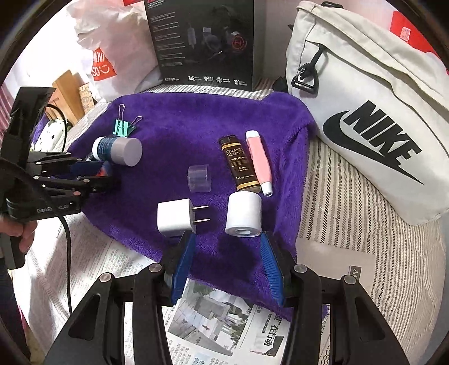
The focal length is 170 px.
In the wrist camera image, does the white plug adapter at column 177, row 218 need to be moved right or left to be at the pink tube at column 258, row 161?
right
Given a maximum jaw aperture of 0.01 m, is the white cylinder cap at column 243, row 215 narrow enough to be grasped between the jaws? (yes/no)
no
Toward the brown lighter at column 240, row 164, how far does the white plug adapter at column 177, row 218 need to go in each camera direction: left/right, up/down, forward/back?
right: 0.054 m, up: 0.049 m, forward: 0.043 m
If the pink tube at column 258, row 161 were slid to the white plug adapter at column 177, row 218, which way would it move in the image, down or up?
down
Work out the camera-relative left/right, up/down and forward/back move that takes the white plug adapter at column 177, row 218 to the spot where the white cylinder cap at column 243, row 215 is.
right: 0.053 m, up: 0.003 m, back: 0.004 m
